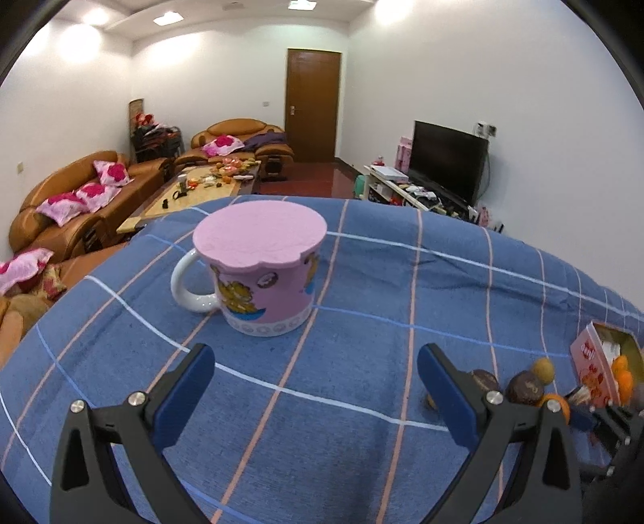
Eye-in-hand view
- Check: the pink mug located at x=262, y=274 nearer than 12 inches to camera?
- Yes.
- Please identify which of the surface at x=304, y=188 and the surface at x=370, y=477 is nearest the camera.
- The surface at x=370, y=477.
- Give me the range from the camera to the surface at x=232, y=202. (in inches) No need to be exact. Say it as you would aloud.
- Thirteen inches.
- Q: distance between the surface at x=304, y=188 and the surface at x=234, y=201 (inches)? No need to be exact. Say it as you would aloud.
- One hundred seven inches.
